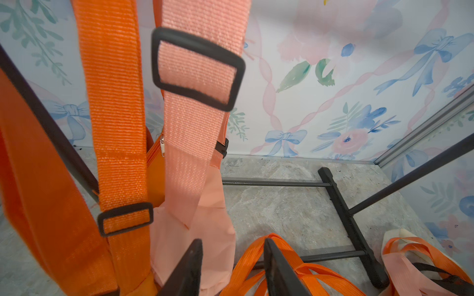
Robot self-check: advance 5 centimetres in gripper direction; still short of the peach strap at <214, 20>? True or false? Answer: false
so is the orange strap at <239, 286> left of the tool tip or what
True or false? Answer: false
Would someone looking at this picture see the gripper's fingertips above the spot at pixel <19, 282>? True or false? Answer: true
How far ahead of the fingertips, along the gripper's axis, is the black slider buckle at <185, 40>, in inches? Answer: 0.8
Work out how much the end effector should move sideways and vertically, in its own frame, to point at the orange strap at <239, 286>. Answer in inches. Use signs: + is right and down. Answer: [0.4, 9.9]
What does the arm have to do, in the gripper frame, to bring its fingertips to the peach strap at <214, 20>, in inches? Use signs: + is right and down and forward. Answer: [-0.3, -4.0, 0.8]
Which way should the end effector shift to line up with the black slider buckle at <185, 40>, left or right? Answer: left
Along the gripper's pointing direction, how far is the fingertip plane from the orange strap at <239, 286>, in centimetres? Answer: 10.1
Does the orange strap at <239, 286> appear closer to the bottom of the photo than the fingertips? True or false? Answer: true
